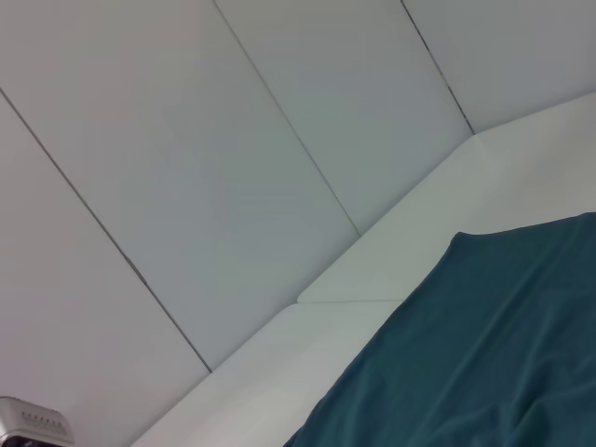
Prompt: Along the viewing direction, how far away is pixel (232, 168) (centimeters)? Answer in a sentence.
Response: The estimated depth of pixel (232, 168) from the camera is 96.9 centimeters.

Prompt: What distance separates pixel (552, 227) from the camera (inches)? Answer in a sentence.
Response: Pixel (552, 227) has a depth from the camera of 25.6 inches.

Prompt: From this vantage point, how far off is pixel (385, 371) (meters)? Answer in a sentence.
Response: Looking through the camera, pixel (385, 371) is about 0.584 meters away.

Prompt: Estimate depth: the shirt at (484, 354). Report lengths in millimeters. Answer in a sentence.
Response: The shirt at (484, 354) sits 514 millimeters from the camera.

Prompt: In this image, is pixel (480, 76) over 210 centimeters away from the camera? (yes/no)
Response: No.

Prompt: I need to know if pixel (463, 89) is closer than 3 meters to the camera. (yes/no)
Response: Yes.

